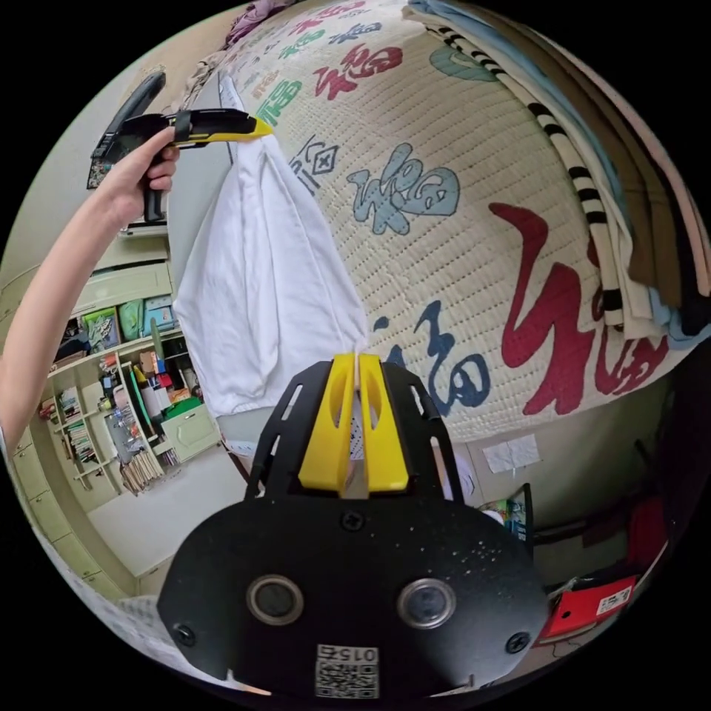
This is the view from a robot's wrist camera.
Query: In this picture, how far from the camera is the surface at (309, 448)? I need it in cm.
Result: Approx. 6.9 cm
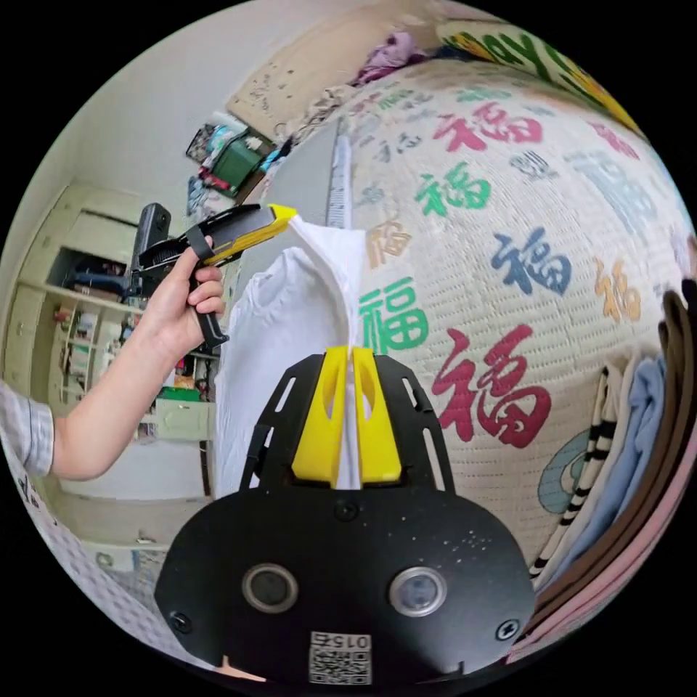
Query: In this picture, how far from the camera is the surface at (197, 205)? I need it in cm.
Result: Approx. 122.3 cm
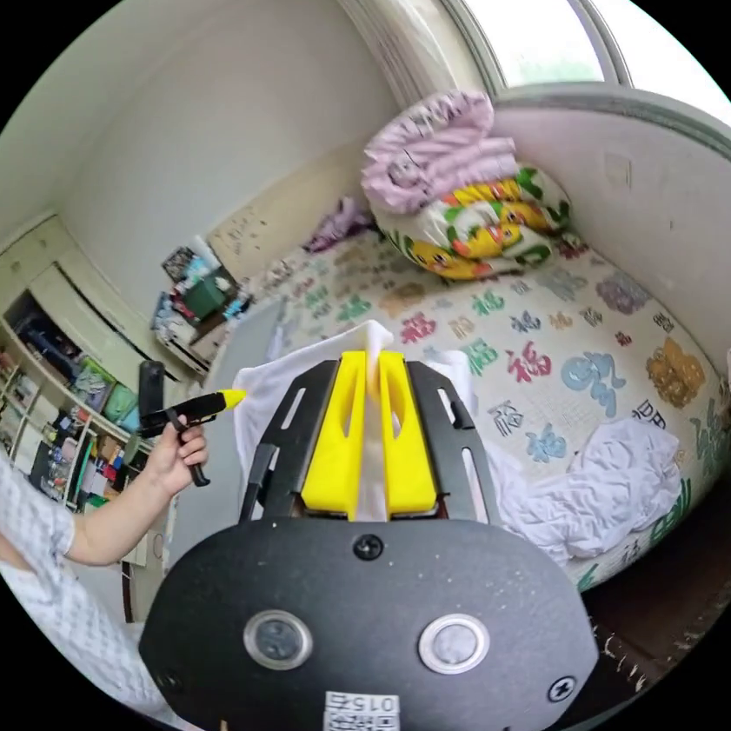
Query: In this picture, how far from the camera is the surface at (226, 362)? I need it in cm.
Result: Approx. 132.1 cm
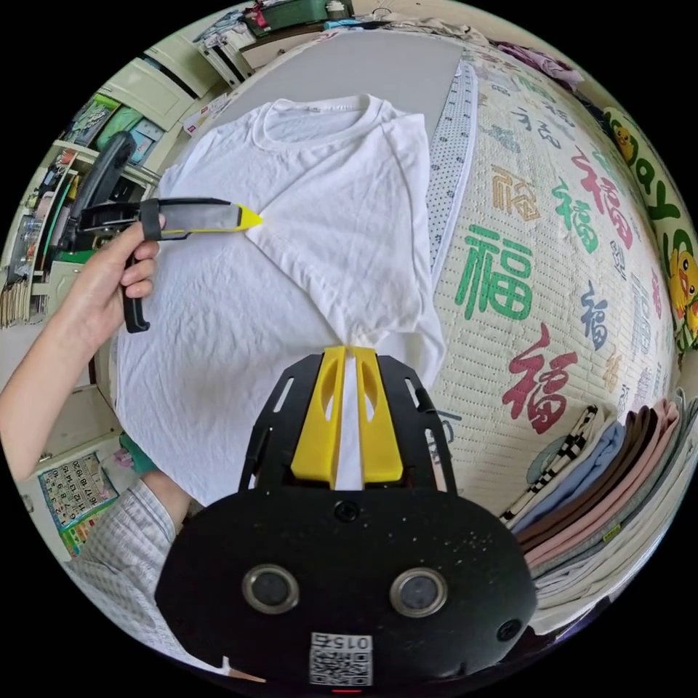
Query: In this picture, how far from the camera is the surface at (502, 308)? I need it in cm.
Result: Approx. 18.6 cm
